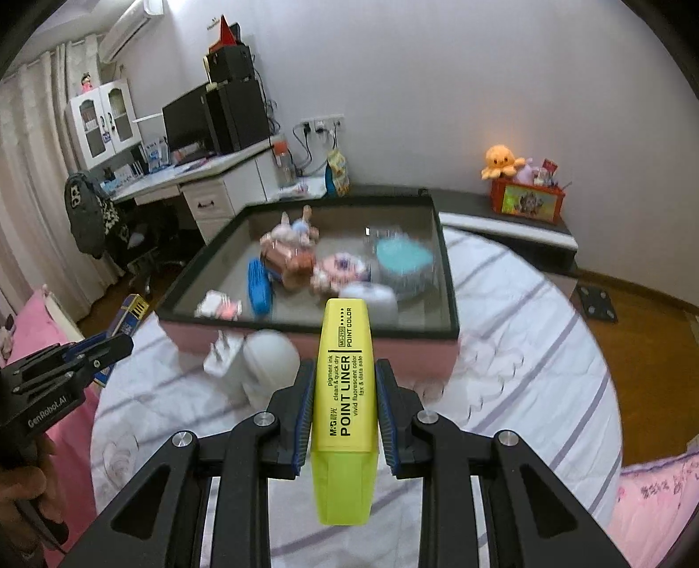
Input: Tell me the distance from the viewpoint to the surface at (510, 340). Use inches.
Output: About 8.5 in.
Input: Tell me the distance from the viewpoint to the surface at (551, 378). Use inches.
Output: About 6.9 in.
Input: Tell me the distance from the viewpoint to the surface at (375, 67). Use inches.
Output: About 38.1 in.
